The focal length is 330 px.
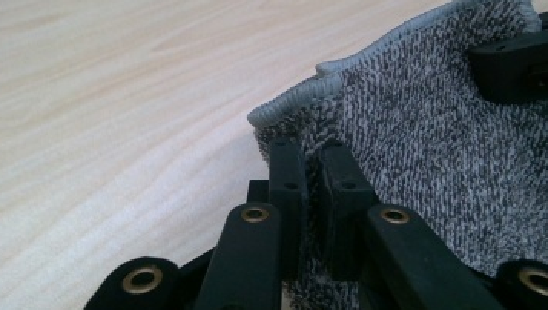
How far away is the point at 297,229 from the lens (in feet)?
0.255

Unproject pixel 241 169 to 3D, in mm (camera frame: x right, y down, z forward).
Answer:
(-15, 7, 158)

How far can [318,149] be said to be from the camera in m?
0.097

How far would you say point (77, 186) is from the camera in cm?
14.9

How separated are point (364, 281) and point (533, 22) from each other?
108 mm

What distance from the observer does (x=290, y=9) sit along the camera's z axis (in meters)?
0.217

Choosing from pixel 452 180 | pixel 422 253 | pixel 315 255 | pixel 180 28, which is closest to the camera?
pixel 422 253

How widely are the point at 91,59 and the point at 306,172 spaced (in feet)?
0.514

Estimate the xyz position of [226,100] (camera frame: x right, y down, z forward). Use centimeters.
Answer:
(-2.5, -2.9, 17.7)

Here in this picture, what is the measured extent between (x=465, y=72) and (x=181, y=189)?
124mm

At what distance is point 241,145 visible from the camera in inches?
6.46

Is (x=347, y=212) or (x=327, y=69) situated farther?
(x=327, y=69)

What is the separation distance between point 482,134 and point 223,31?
0.152 meters

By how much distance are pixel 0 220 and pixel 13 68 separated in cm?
9.0

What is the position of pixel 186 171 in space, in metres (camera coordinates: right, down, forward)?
(-0.041, 0.007, 0.156)

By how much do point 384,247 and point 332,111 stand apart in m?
0.046

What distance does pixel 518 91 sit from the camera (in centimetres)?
10.4

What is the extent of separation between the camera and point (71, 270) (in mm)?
132

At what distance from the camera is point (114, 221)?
0.468ft

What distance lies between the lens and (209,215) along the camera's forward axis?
0.478 feet

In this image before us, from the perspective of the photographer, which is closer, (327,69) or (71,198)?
(327,69)

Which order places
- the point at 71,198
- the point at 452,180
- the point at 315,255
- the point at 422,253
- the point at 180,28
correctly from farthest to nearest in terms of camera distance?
the point at 180,28, the point at 71,198, the point at 452,180, the point at 315,255, the point at 422,253

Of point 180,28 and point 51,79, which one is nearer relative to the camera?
point 51,79
